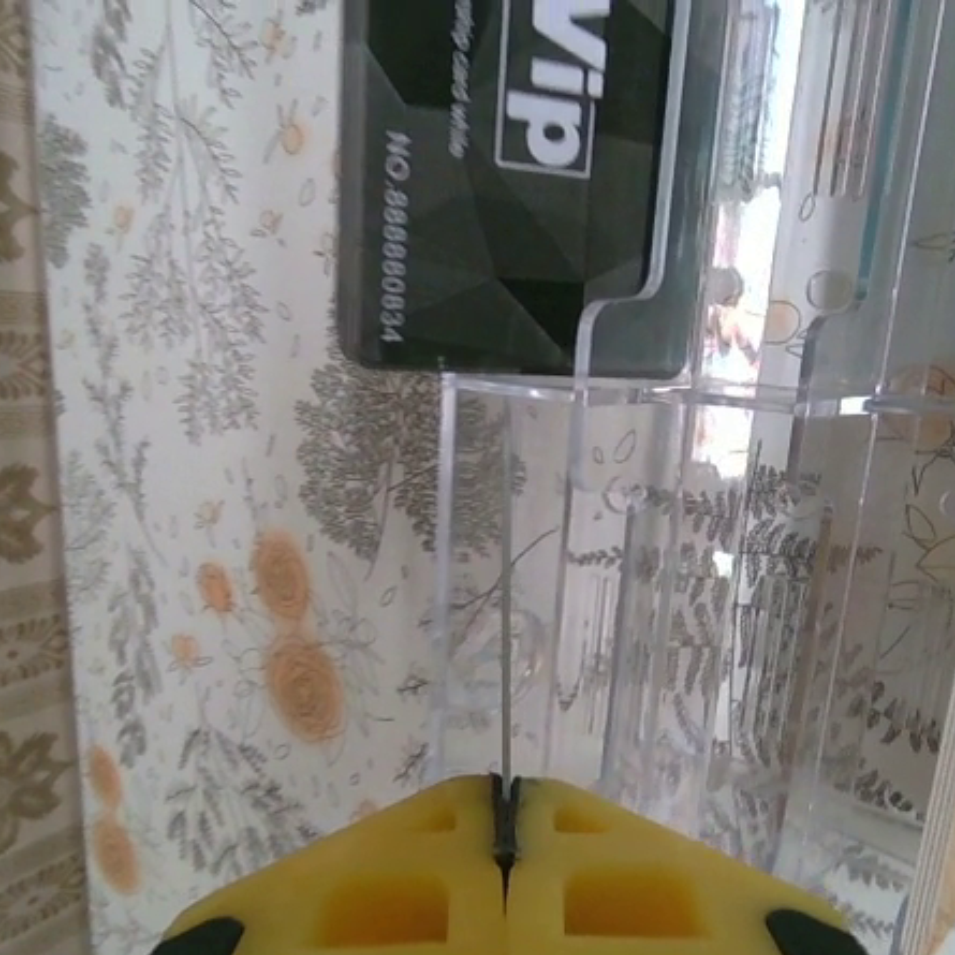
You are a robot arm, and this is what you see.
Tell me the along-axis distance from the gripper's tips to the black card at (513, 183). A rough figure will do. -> Roughly 0.05 m ahead of the tips.
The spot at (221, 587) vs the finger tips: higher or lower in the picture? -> In the picture, the spot at (221, 587) appears higher than the finger tips.
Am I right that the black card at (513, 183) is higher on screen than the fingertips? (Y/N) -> Y.
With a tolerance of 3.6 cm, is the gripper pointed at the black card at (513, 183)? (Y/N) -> N
